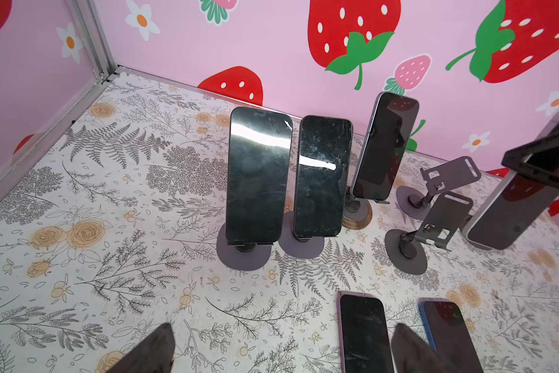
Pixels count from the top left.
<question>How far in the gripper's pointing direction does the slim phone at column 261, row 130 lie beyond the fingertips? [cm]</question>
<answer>19.7 centimetres</answer>
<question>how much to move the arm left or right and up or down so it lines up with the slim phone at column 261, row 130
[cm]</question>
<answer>left: 2.2 centimetres, up: 4.9 centimetres</answer>
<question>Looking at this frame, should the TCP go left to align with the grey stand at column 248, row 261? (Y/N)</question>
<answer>Y</answer>
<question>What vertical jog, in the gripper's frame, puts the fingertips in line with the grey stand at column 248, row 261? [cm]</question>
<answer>down: 12.4 centimetres</answer>
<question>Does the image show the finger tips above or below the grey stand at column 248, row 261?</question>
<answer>below</answer>
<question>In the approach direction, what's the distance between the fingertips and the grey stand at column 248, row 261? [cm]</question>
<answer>19.9 centimetres</answer>
